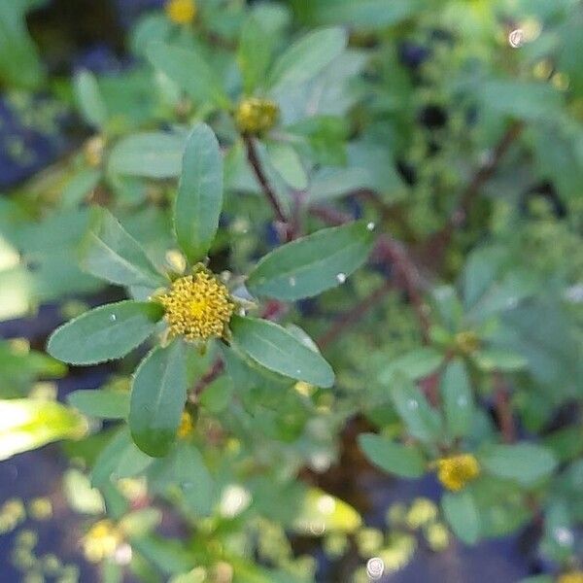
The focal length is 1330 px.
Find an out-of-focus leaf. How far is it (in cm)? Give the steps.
Location: (148, 155)
Endpoints: (108, 160), (183, 151)
Size in pixels = sqrt((183 - 108)^2 + (160 - 151)^2) = 76 px
Physical size ≈ 1.7 cm
Distance = focal length * physical size / size in pixels = 1330 * 1.7 / 76 = 29.8 cm
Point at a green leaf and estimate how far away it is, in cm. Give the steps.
Location: (199, 193)
Endpoints: (192, 261), (204, 123)
Size in pixels = sqrt((204 - 192)^2 + (261 - 123)^2) = 139 px
Physical size ≈ 2.6 cm
Distance = focal length * physical size / size in pixels = 1330 * 2.6 / 139 = 24.9 cm
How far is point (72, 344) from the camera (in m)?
0.24
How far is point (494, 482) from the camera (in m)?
0.33
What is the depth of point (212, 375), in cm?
28.4
